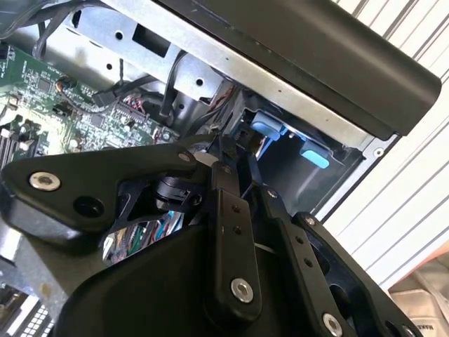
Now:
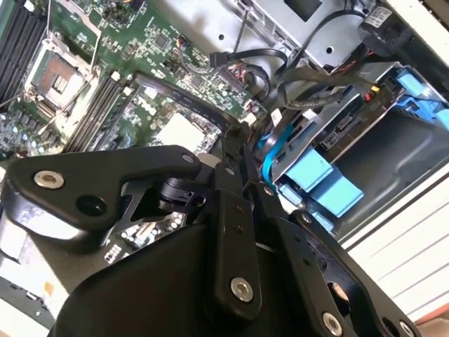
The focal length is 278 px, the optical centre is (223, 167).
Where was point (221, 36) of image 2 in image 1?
[108, 65]
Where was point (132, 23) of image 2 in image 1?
[5, 72]
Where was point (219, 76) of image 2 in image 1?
[118, 110]
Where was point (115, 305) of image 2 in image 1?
on the gripper
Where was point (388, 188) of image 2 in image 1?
hidden
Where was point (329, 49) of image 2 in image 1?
[199, 81]
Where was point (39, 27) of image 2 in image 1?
out of view
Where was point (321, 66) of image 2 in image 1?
[197, 99]
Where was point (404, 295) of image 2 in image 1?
hidden
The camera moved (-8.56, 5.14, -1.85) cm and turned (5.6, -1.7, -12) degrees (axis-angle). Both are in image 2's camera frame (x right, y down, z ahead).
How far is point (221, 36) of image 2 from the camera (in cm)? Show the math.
In image 1: (108, 65)
Lens distortion: small
Without the rotation = (108, 65) rotated by (-5.6, 1.7, 12) degrees = (141, 76)
Disparity in x = 141 - 221 = -80 px
Pixels from centre = 141 - 223 = -82 px
Depth = (focal length * move right - pixels from centre * move ahead) / disparity = (278 * (-8.56) - (-82) * (-1.85)) / (-80) = (-2379.68 - 151.7) / (-80) = -2531.38 / (-80) = 31.6 cm
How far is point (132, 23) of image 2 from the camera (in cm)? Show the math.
In image 1: (5, 72)
Lens distortion: small
Without the rotation = (5, 72) rotated by (-5.6, 1.7, 12) degrees = (45, 63)
Disparity in x = 45 - 132 = -87 px
Pixels from centre = 45 - 223 = -178 px
Depth = (focal length * move right - pixels from centre * move ahead) / disparity = (278 * (-8.56) - (-178) * (-1.85)) / (-87) = (-2379.68 - 329.3) / (-87) = -2708.98 / (-87) = 31.1 cm
